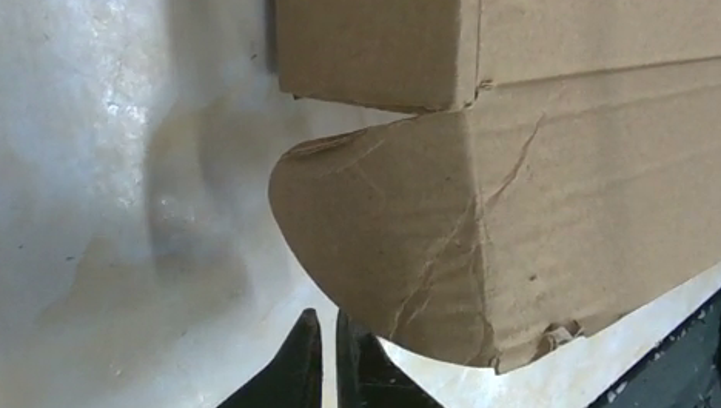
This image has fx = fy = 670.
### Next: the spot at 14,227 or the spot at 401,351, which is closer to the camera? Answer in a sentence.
It's the spot at 14,227.

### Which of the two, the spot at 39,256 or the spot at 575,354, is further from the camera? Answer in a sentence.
The more distant is the spot at 575,354.

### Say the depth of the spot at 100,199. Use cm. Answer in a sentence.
It's 12.9 cm away.

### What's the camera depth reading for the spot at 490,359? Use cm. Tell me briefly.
Approximately 11.8 cm.

